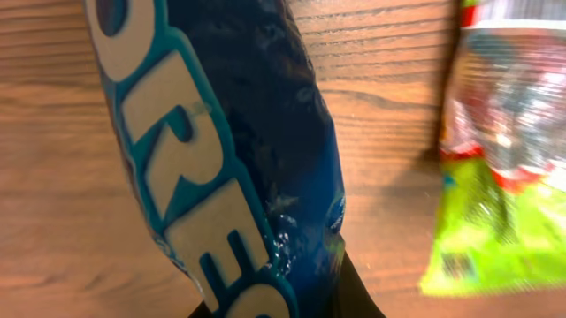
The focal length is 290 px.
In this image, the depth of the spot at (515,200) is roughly 15.2 cm.
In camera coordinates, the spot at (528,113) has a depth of 13.1 cm.
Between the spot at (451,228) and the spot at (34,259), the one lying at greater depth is the spot at (34,259).
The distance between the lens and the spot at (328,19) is 14.1 cm.
